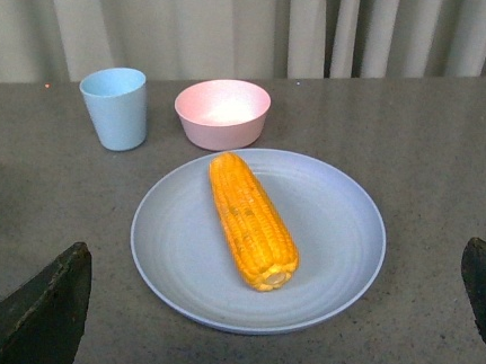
Before I do anything, I need to know how wide the corn near (264, 250) is. Roughly is fine. Answer: Best guess: 5 cm.
